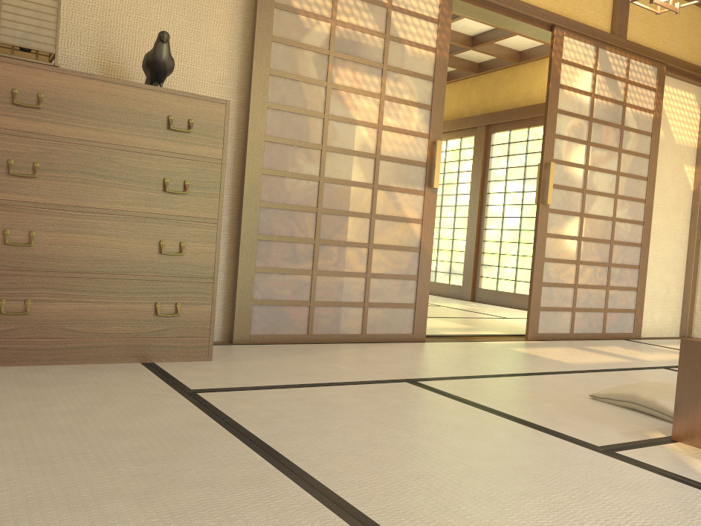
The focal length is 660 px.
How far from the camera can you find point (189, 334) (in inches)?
117

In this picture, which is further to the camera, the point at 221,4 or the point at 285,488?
the point at 221,4

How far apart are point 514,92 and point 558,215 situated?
3.55 meters

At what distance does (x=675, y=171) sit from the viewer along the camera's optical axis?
5.72 meters

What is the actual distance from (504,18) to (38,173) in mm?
3287

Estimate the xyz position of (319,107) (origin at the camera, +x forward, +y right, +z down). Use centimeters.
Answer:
(377, -18, -89)

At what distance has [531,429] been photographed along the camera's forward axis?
7.32 feet

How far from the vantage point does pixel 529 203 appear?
7.66 meters

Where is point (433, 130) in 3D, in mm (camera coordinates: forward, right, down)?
(4195, 529, -843)

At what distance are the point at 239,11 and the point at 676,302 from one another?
4.50 m

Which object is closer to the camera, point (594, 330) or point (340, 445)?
point (340, 445)

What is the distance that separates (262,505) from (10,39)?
7.12 ft

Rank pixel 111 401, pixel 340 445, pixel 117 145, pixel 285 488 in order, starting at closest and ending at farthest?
pixel 285 488 < pixel 340 445 < pixel 111 401 < pixel 117 145

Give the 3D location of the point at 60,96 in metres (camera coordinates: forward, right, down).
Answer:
(2.63, -1.15, -0.66)

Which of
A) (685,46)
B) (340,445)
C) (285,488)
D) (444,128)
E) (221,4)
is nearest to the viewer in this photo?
(285,488)

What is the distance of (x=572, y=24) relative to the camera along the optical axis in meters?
4.84

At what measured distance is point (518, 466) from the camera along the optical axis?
183 cm

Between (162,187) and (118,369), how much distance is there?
791 millimetres

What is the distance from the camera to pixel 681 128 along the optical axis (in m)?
5.72

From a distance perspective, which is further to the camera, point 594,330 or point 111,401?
point 594,330

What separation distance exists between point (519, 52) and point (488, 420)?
6442mm

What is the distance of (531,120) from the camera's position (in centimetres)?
765

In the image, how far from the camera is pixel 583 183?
4.97 metres
